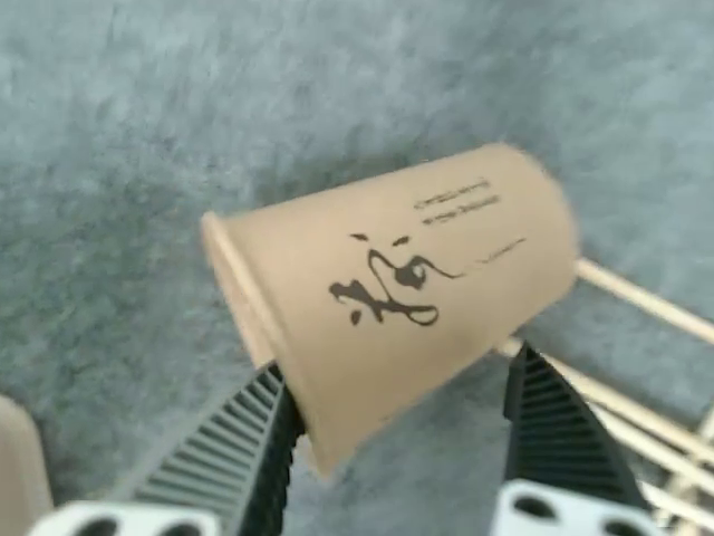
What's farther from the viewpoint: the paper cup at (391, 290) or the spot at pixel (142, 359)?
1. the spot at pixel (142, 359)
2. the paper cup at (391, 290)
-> 1
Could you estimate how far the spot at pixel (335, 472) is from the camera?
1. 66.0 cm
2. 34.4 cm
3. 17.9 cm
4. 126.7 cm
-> 3
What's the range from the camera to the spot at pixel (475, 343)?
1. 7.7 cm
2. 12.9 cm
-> 2
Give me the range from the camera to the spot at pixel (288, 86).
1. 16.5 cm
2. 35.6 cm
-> 1
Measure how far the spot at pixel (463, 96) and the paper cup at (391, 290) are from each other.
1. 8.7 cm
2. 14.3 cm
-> 1
